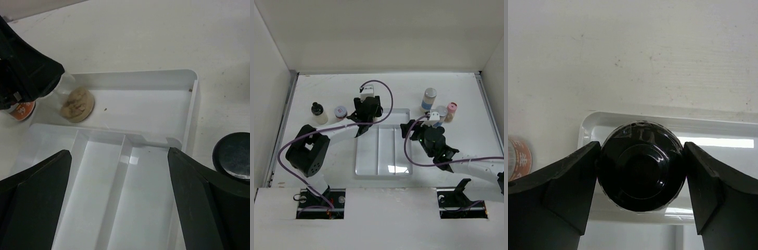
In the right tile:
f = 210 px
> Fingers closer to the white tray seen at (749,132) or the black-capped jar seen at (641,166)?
the black-capped jar
